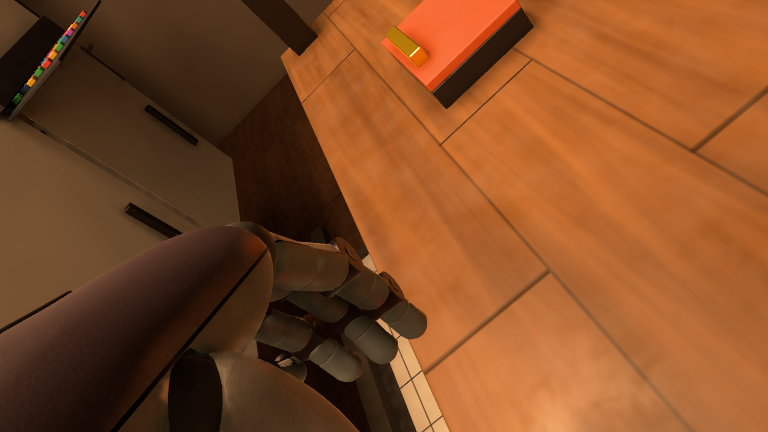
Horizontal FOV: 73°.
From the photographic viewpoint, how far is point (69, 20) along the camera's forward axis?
302.5 centimetres

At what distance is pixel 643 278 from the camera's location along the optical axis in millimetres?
318

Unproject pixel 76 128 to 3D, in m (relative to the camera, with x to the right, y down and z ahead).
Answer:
(-0.701, -0.199, 1.185)

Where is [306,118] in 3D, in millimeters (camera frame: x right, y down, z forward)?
(-437, -550, 2936)

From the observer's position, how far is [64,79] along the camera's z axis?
1.305 m

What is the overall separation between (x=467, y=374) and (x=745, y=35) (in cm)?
30.6

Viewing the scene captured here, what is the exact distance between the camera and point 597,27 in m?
0.467

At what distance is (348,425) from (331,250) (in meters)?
0.086

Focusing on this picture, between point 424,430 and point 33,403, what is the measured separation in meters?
1.397

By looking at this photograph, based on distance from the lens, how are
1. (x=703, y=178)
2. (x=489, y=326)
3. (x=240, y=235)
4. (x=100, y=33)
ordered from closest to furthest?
(x=240, y=235) → (x=703, y=178) → (x=489, y=326) → (x=100, y=33)

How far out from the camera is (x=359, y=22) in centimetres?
84.7

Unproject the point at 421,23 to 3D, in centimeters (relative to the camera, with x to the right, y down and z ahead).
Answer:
(4.4, -22.6, 61.0)

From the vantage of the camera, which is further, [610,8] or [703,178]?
[610,8]

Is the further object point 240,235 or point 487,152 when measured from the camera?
point 487,152

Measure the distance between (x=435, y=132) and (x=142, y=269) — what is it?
0.470m

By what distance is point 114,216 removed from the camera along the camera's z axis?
105.9 cm

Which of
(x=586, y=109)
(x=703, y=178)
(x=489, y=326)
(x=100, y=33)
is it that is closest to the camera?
(x=703, y=178)

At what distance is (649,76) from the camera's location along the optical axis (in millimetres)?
399

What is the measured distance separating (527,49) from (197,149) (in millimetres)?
1352

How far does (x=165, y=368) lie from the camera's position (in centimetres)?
7.6

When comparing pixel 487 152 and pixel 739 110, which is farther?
pixel 487 152

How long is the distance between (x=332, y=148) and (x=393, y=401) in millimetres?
995

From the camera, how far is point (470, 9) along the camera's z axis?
0.553 meters
